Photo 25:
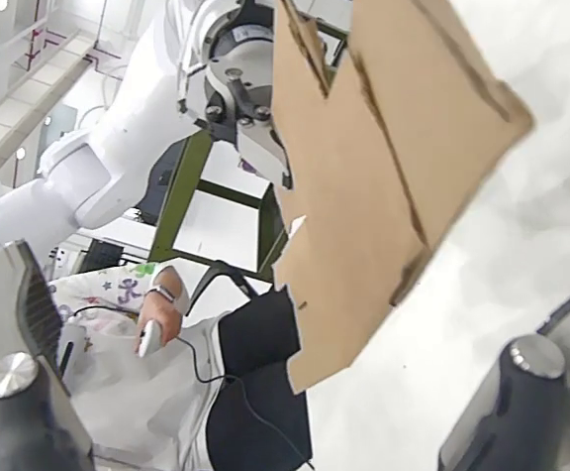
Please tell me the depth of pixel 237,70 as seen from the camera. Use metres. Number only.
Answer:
0.305
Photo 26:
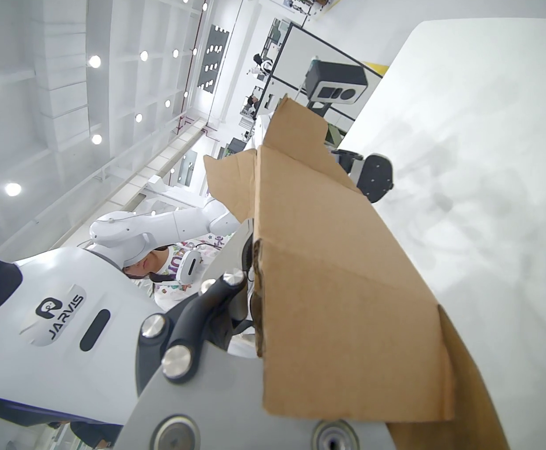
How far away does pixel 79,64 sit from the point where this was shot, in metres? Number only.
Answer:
3.489
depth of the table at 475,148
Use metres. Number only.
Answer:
0.240
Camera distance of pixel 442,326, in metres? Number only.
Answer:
0.074
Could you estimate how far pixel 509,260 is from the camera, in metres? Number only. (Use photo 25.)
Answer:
0.308
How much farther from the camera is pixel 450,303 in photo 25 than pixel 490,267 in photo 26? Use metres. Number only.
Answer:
0.159
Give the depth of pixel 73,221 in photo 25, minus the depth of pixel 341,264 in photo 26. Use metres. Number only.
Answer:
0.492
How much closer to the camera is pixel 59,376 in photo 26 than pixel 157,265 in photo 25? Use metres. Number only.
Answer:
0.929
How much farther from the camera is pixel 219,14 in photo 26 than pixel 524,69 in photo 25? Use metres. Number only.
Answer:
4.710
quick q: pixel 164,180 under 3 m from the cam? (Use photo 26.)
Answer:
No.
